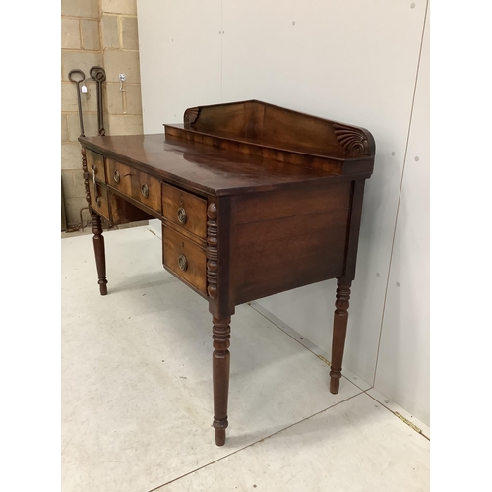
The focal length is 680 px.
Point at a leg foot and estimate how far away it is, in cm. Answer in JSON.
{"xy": [220, 376], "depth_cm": 220.2}
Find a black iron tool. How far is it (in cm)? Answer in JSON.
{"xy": [99, 80], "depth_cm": 421.3}
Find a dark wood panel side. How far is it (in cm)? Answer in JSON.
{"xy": [293, 202], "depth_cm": 213.5}
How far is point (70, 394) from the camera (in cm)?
251.7
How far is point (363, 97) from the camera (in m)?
2.365
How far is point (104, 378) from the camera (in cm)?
261.4
